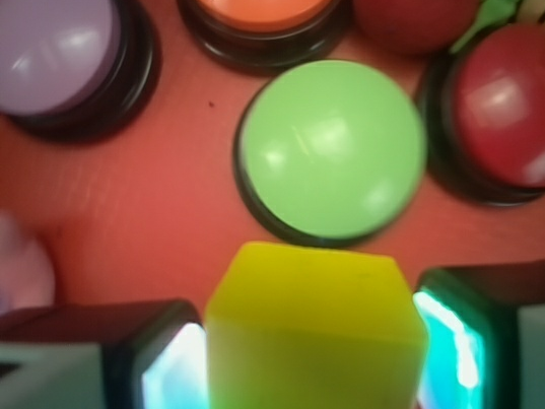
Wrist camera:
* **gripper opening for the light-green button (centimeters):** 7.3
